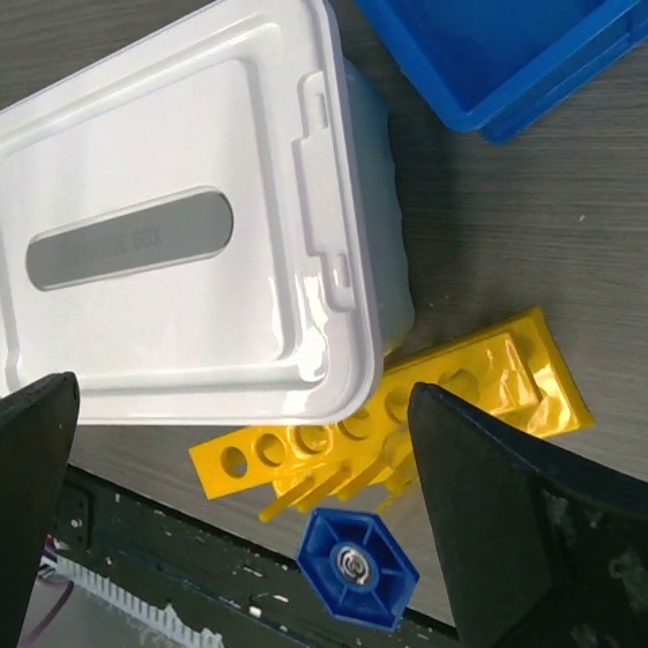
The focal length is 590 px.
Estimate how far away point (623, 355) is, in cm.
33.9
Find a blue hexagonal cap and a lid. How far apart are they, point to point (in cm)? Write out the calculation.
Blue hexagonal cap: pixel (353, 559), depth ~ 25.1 cm
Lid: pixel (161, 188), depth ~ 31.4 cm
Offset across the image ~ 19.8 cm
Depth offset = 31.4 - 25.1 = 6.3 cm
Distance = sqrt(offset across the image**2 + depth offset**2) = sqrt(19.8**2 + 6.3**2) = 20.8 cm
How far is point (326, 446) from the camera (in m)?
0.351
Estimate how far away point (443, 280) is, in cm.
39.1
